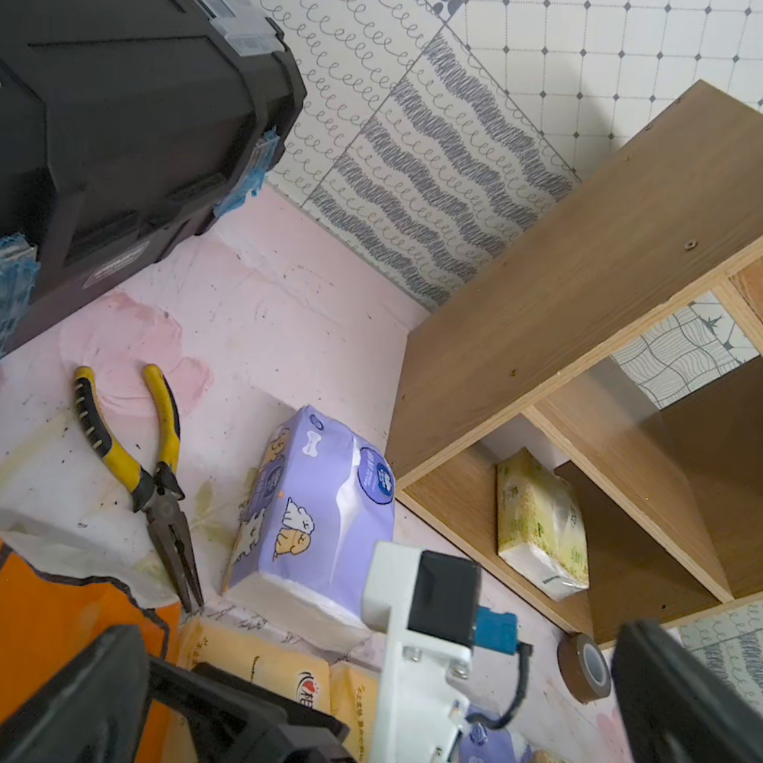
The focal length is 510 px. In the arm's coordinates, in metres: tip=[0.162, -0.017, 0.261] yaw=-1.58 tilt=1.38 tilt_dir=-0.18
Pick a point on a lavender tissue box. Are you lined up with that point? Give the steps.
Lavender tissue box: pixel (321, 504)
Going straight down, the gripper lands: below the image
Offset right in the image ≈ 0.100 m
Offset up in the image ≈ 0.166 m
Image right, in the arm's axes = (cos(yaw), sin(yaw)) = (cos(-1.58), sin(-1.58)) = (-0.009, -1.000)
Image up, in the arm's axes = (-sin(yaw), cos(yaw)) = (1.000, -0.009)
Move = offset right × image right + offset up × image up = 0.100 × (-0.009, -1.000) + 0.166 × (1.000, -0.009) = (0.165, -0.101) m
Target = tip + move = (0.162, -0.017) + (0.165, -0.101) = (0.327, -0.118) m
Length of the move = √(0.165² + (-0.101)²) = 0.193 m
Lined up (within 0.02 m)? 0.193 ≥ 0.02, so no
